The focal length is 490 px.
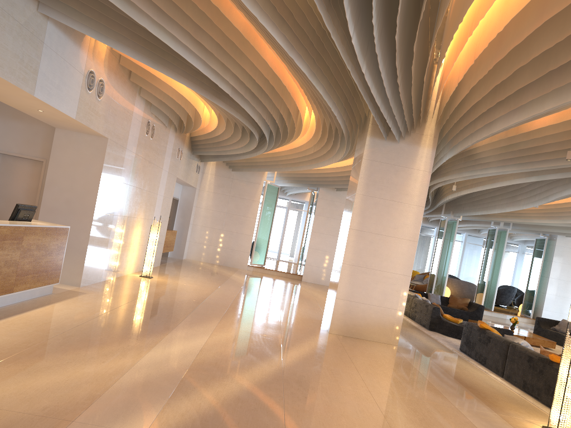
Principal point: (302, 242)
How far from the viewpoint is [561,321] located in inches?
571

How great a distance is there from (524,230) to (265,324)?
1500 centimetres

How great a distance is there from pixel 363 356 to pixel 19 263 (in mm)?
4821

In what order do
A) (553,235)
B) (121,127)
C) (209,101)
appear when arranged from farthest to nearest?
1. (553,235)
2. (209,101)
3. (121,127)

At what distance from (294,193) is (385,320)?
46.8 ft

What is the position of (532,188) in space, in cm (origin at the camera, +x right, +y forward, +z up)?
(550, 1182, 129)

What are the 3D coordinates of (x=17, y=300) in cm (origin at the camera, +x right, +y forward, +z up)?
(-376, 651, -76)

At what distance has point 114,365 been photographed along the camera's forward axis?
4.75 metres

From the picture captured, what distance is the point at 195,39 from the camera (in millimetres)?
6166

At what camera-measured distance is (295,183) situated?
62.3 ft

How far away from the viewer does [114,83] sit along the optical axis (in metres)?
8.24

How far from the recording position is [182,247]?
58.1 feet

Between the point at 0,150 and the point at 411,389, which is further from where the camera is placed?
the point at 0,150

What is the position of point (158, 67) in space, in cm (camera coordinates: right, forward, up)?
(-206, 704, 250)

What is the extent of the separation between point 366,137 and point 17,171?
20.2 ft

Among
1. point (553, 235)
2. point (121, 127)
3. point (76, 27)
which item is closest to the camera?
point (76, 27)

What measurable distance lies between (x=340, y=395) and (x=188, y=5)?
4556 millimetres

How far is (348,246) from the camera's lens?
8.68m

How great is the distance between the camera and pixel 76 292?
7.99 m

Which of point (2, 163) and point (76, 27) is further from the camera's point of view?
point (2, 163)

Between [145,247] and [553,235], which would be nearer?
[145,247]

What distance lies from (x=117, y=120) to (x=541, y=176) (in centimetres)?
792

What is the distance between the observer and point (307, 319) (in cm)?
980
